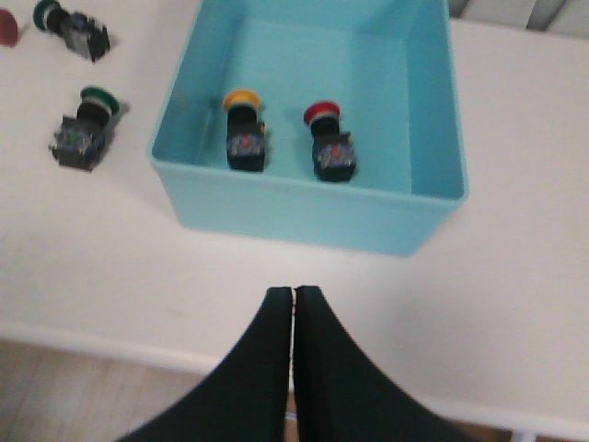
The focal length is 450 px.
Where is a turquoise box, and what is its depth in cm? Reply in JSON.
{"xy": [375, 57], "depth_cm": 54.8}
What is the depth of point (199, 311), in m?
0.370
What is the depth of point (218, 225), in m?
0.396
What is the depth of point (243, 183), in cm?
32.9
